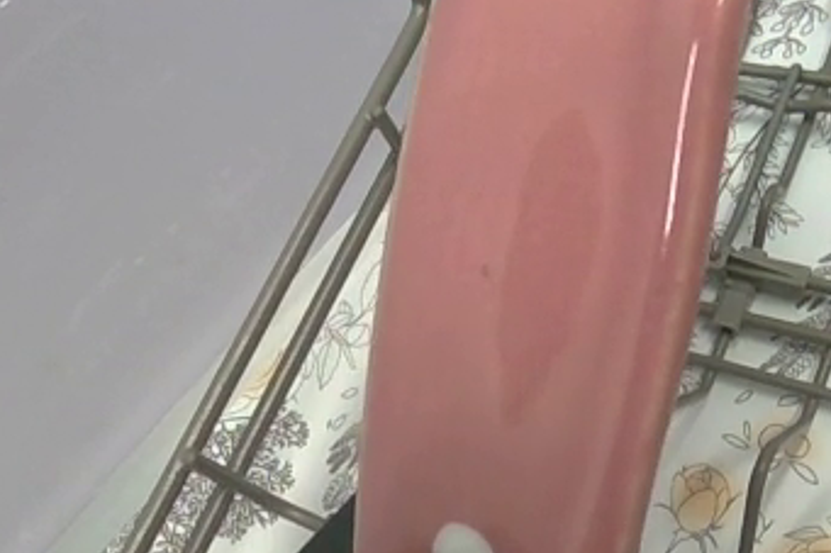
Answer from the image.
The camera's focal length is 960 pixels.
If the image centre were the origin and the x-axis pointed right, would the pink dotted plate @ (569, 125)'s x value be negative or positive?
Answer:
positive
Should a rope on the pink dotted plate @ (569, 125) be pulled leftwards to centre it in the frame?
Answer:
yes
